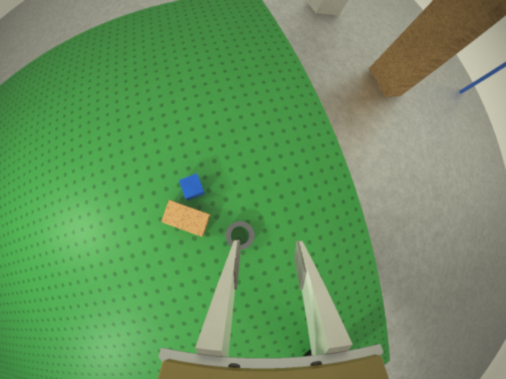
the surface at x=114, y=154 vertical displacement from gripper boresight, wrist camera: Up: 2 cm
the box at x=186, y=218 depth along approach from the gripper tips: 17 cm
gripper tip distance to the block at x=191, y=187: 23 cm
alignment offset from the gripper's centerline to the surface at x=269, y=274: Right: 2 cm / down: 19 cm
